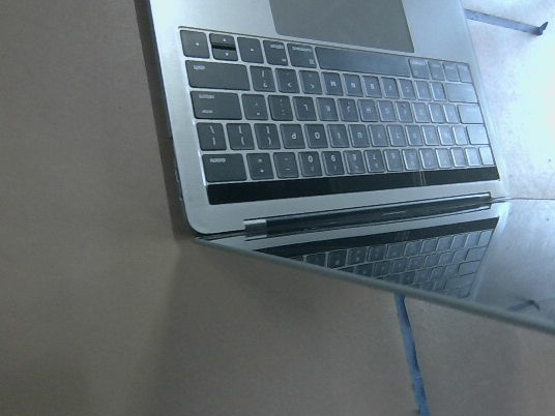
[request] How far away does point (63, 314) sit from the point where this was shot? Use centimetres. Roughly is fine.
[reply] The depth of point (63, 314) is 21 centimeters.
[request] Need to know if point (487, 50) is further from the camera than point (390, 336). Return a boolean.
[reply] true
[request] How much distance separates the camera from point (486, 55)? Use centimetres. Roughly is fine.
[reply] From the lens, point (486, 55) is about 47 centimeters away.
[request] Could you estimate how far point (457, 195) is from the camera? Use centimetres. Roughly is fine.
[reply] The picture puts point (457, 195) at a depth of 38 centimeters.
